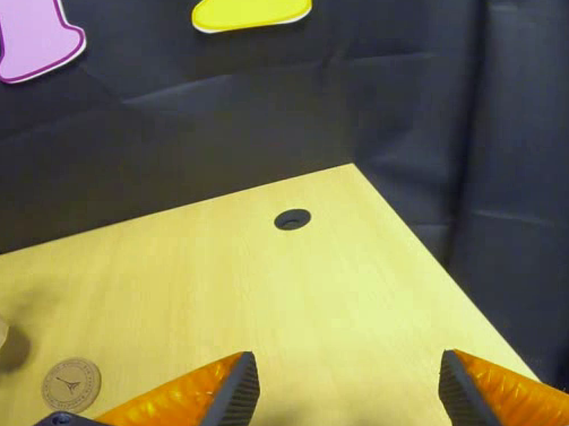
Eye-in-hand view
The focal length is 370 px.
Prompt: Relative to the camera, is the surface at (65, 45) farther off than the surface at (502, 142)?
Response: no

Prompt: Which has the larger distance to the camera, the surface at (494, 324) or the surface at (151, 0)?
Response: surface at (494, 324)

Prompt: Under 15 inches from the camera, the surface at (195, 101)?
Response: no

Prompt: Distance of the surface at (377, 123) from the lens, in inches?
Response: 23.0

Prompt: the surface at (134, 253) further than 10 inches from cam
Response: yes

